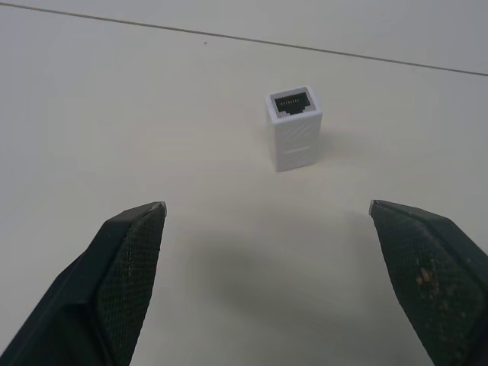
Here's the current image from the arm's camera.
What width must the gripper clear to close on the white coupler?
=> 2 centimeters
